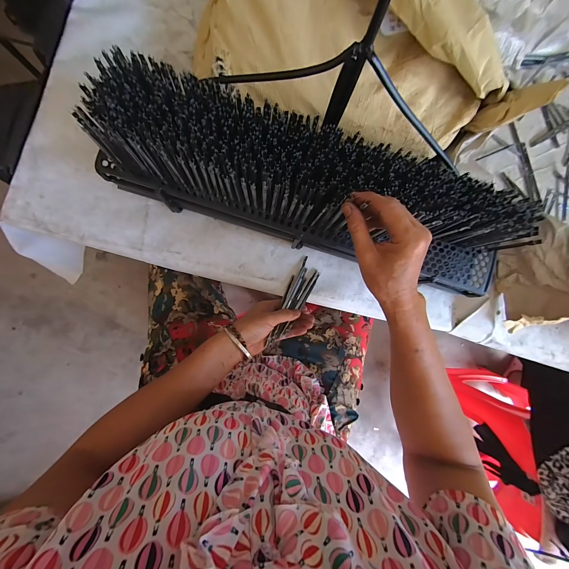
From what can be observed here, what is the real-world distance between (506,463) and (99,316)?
1.407 meters

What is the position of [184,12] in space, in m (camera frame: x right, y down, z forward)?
(-0.187, -0.506, 0.469)

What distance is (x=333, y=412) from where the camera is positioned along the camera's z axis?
0.460m

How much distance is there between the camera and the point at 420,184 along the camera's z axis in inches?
12.22

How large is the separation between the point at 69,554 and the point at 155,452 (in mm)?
74

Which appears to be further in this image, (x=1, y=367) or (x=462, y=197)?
(x=1, y=367)

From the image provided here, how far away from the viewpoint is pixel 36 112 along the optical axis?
0.414 metres

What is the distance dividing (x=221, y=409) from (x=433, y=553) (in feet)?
0.725

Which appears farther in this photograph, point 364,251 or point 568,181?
point 568,181

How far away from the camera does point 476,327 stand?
0.465 metres

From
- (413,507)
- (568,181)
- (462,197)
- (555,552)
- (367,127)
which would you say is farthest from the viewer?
(555,552)

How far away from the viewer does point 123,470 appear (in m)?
0.213

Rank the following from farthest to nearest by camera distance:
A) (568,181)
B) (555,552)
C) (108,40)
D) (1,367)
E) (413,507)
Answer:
(1,367) > (555,552) > (568,181) > (108,40) > (413,507)

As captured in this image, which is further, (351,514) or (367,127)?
(367,127)

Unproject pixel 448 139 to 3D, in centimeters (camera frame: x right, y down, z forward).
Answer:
(25.1, -22.2, 38.5)

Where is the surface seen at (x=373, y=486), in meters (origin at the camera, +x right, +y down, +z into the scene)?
(0.083, 0.188, 0.235)

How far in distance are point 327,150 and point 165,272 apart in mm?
371

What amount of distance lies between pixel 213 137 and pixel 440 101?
0.334 meters

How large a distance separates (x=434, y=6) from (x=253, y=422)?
522 mm

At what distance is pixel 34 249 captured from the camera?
1.598 ft

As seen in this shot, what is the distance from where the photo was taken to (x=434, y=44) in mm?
319

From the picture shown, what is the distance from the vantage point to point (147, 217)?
424mm

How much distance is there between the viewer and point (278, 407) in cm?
36.8
